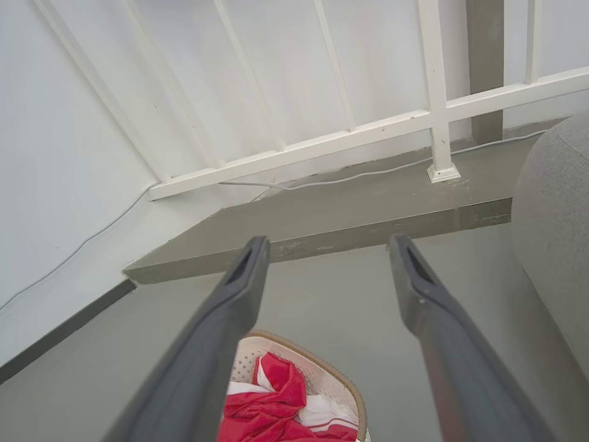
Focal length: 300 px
(1) In terms of distance from the camera, by what margin does point 54,398 exceed point 559,320?
Solution: 408mm
(2) For point 79,403 and point 464,139, which is farther from the camera?
Solution: Point 464,139
(3) Estimate the distance between the camera and point 13,425.
Solution: 748mm
